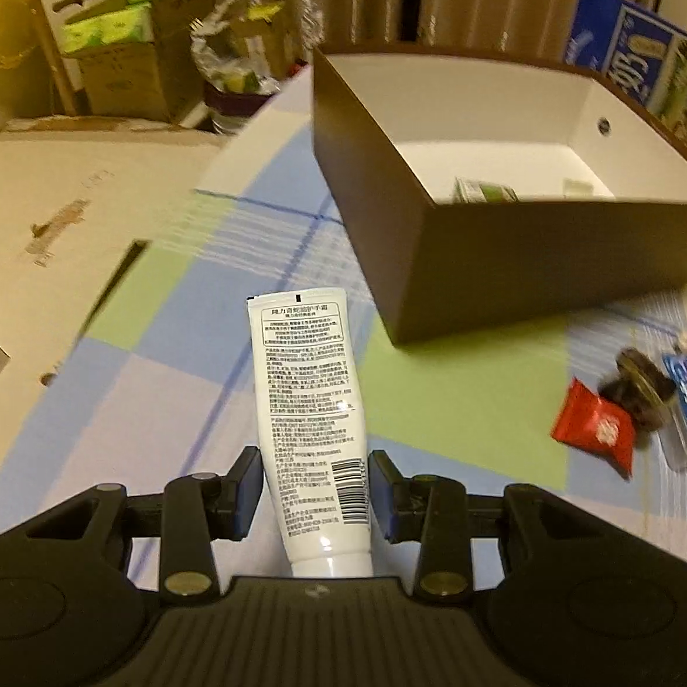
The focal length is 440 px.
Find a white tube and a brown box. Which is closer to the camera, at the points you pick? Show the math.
White tube: pixel (308, 414), depth ≈ 15.9 cm
Brown box: pixel (550, 262), depth ≈ 24.1 cm
Comparison: 15.9 < 24.1
Closer to the camera: white tube
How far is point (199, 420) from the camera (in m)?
0.25
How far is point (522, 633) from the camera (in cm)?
4.5
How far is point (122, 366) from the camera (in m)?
0.27
